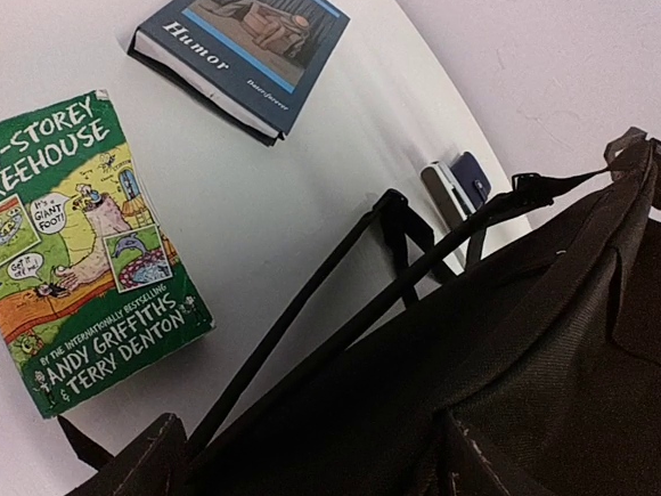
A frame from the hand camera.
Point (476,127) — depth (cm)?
71.5

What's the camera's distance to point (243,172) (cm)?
33.9

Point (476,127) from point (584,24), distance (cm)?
30.9

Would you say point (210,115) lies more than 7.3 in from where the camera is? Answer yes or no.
Yes

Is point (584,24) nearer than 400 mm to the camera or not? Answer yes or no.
No

